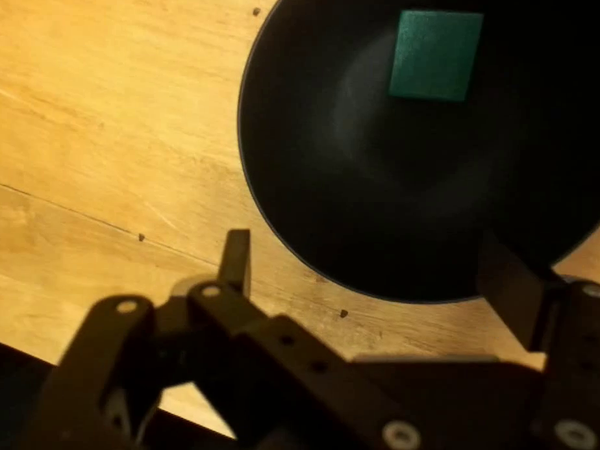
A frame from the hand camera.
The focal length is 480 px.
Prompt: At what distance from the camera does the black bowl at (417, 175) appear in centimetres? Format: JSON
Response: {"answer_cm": 27.4}

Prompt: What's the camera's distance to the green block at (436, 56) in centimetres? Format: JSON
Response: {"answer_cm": 25.5}

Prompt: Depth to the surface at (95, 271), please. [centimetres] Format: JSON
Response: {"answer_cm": 35.2}

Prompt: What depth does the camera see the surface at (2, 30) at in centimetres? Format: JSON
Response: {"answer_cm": 31.1}

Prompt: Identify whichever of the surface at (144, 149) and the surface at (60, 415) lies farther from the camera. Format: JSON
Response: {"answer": "surface at (144, 149)"}

